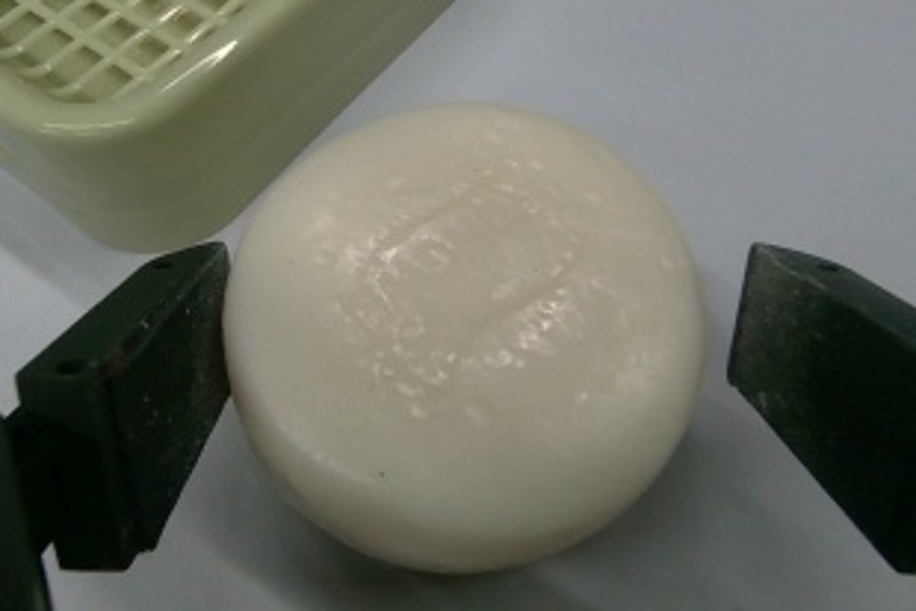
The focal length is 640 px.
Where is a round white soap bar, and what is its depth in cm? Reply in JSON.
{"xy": [465, 314], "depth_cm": 8.2}
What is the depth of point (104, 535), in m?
0.06
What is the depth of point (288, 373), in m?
0.08
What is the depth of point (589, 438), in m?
0.08
